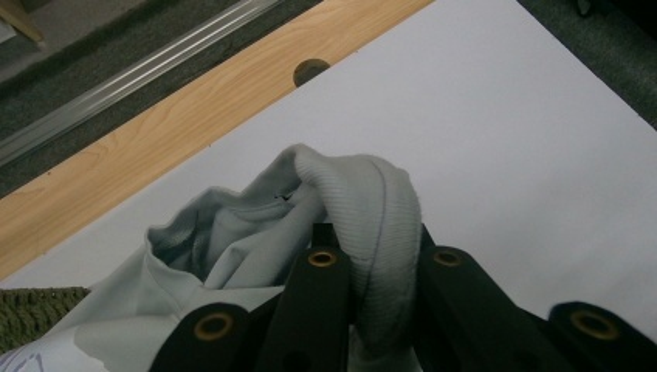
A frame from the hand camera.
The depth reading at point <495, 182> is 34.2 centimetres.
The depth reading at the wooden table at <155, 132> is 39.1 centimetres.
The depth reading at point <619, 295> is 30.9 centimetres.
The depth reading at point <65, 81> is 116.9 centimetres.
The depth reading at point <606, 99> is 36.0 centimetres.
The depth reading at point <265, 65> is 40.8 centimetres.
